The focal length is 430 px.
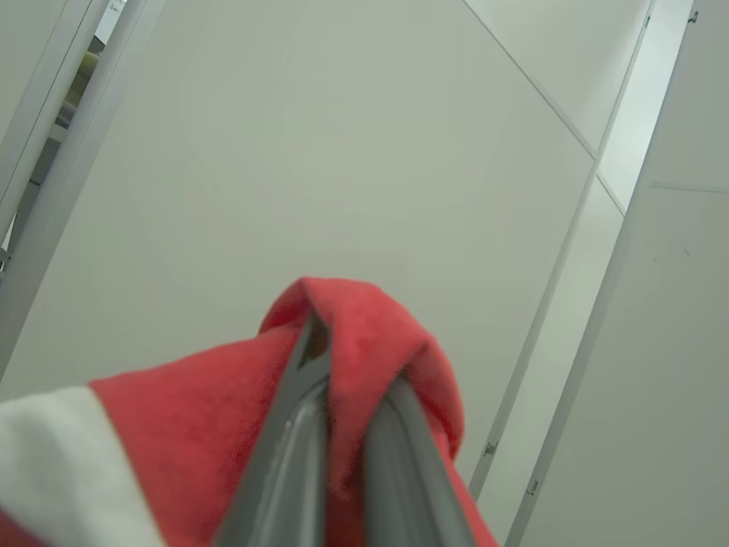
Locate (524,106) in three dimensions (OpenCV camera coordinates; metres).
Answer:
(0.336, -0.354, 0.924)

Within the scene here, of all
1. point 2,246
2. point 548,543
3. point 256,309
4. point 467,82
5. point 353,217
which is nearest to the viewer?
point 2,246

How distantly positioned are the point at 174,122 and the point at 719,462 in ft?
3.63

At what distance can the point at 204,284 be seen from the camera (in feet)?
1.85

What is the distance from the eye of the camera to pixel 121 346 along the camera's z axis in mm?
508

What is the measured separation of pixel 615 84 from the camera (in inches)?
43.66

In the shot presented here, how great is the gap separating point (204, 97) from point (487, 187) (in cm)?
59.7

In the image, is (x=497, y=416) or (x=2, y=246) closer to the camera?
(x=2, y=246)

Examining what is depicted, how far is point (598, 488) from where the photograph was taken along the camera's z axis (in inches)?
36.28

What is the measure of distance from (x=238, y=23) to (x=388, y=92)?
25.3cm

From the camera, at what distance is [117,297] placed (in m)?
0.50

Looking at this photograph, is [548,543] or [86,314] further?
[548,543]

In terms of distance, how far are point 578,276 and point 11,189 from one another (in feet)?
3.81

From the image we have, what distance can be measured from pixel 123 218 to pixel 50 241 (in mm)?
77

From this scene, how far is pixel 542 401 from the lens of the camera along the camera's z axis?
112.3 centimetres

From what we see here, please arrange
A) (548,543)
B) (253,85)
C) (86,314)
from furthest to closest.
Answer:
1. (548,543)
2. (253,85)
3. (86,314)

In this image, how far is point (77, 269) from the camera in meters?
0.46

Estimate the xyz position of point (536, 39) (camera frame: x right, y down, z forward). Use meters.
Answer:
(0.338, -0.462, 0.857)

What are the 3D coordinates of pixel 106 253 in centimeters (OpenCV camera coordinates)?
(-29.7, -2.3, 47.9)

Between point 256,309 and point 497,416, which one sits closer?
point 256,309

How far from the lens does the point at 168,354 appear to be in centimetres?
54.9

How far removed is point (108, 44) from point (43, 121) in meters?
0.10

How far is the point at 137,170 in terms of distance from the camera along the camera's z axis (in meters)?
0.48
